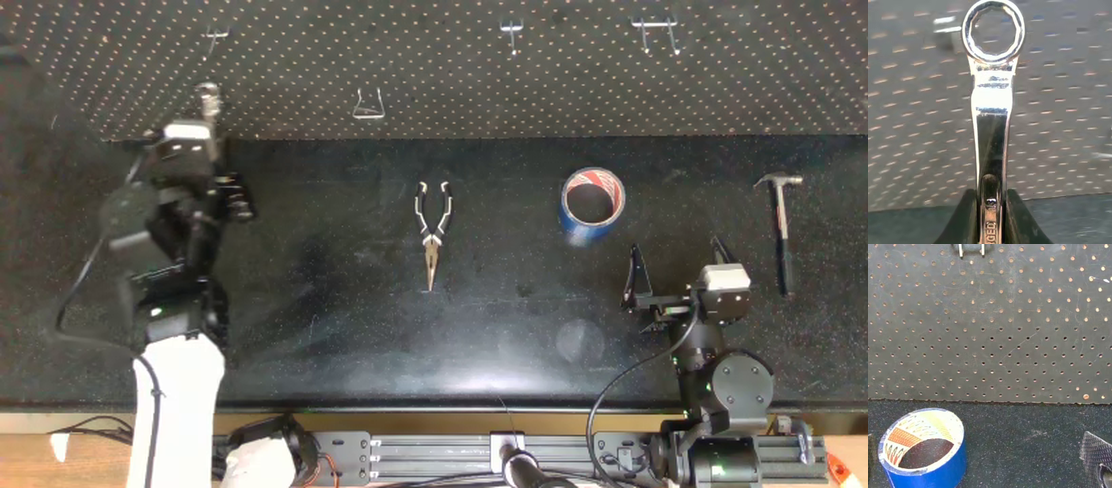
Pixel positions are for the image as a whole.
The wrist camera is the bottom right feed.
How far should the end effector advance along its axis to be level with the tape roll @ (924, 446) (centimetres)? Roughly 13.2 cm ahead of the tips.
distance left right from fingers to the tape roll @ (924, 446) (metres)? Estimate: 0.074 m to the left.
